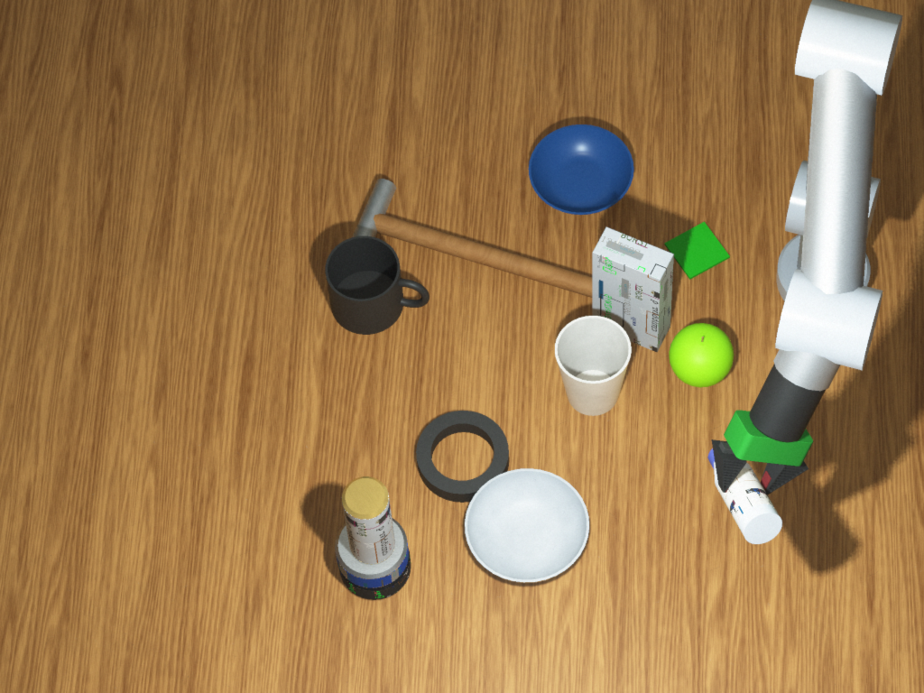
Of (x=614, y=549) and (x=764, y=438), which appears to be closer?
(x=764, y=438)

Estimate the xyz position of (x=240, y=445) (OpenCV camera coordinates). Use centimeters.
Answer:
(-26.9, 12.0, 364.3)

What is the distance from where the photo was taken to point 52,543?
3592 mm

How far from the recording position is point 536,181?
377.3 cm

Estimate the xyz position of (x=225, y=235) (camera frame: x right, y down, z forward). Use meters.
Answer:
(-0.298, -0.140, 3.781)

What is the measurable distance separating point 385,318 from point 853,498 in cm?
60.9

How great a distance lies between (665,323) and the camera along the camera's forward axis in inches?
143.91

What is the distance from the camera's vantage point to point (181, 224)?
379.1 cm

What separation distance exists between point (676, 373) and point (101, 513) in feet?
2.336

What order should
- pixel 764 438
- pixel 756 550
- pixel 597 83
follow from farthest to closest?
pixel 597 83 → pixel 756 550 → pixel 764 438

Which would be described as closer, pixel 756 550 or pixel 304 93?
pixel 756 550

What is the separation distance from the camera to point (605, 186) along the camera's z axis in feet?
12.430

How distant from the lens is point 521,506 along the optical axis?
3.585 meters

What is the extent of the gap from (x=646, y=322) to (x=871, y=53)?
615 millimetres

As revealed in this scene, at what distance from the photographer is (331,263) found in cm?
367.6

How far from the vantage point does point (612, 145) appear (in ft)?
12.451

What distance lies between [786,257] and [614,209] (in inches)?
9.09
